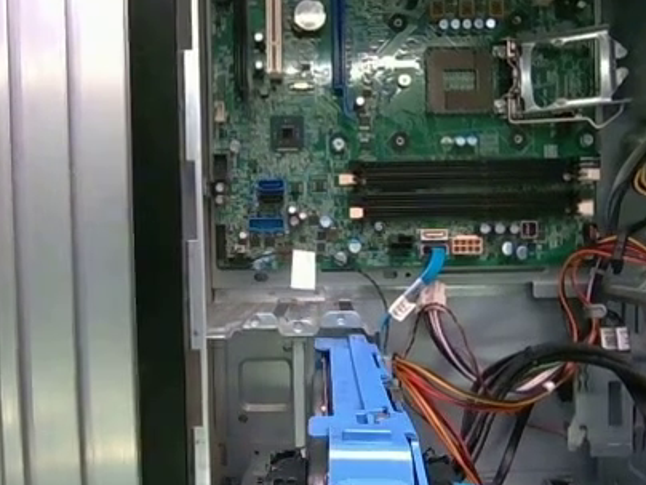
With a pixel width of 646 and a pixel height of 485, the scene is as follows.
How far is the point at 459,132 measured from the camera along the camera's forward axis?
403 millimetres

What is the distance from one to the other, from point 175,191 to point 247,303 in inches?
5.73

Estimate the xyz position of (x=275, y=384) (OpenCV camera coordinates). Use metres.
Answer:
(-0.031, 0.094, 0.418)

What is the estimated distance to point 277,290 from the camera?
15.95 inches

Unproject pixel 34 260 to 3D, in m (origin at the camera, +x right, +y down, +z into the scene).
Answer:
(-0.195, 0.012, 0.422)

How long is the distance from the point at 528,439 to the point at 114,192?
321 mm

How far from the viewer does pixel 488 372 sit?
14.67 inches

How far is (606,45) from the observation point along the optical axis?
0.38 metres

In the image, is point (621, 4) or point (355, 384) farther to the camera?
point (621, 4)

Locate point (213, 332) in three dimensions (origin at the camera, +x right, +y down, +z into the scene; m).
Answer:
(-0.046, 0.038, 0.266)

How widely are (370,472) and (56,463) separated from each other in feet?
1.22

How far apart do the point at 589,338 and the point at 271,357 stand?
0.655 ft

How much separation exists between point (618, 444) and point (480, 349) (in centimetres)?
9.7

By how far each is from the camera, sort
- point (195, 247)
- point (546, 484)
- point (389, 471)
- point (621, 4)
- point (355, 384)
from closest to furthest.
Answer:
point (389, 471) → point (355, 384) → point (195, 247) → point (621, 4) → point (546, 484)

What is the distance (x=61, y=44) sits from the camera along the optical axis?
42.0cm

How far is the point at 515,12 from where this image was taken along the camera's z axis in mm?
401

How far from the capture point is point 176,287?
9.77 inches

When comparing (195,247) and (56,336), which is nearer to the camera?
(195,247)

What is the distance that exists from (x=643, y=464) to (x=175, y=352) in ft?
0.89

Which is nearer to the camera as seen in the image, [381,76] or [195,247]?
[195,247]

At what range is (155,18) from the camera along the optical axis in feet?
0.81

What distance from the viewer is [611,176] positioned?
0.41 meters

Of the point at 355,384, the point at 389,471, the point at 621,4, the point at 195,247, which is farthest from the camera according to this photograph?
the point at 621,4
